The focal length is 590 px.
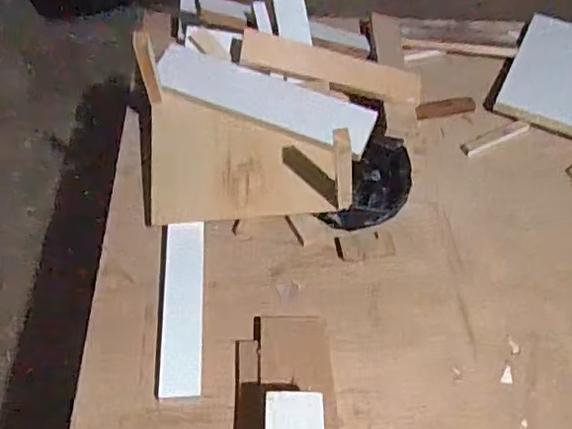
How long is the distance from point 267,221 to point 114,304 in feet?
0.741

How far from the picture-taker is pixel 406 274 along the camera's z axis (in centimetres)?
77.6

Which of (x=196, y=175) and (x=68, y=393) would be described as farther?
(x=196, y=175)

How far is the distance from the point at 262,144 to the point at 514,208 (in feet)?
1.280

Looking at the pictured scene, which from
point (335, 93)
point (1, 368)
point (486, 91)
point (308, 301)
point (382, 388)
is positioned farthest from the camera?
point (486, 91)

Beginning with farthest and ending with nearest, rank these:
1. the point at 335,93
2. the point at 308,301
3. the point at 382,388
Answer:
the point at 335,93 > the point at 308,301 > the point at 382,388

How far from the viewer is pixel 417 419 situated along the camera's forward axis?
656 mm

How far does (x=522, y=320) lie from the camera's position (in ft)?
2.444

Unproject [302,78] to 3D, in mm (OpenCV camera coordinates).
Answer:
(25, -202, 871)

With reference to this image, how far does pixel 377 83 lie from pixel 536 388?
1.566ft

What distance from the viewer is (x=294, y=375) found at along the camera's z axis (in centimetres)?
66.6

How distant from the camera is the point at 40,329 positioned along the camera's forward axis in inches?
25.97

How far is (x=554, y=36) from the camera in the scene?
1063mm

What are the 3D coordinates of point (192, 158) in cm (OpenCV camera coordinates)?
(-12.9, -7.7, 80.8)

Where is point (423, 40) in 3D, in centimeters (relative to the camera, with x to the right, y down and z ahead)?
(25.0, -31.8, 106.1)

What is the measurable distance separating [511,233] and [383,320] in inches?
10.23

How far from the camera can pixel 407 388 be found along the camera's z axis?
0.677 meters

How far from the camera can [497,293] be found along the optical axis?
0.774m

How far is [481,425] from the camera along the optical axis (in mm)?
658

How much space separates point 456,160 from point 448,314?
0.275m

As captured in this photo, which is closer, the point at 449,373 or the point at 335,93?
the point at 449,373

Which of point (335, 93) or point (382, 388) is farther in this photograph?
point (335, 93)

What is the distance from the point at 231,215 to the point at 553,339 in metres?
0.445
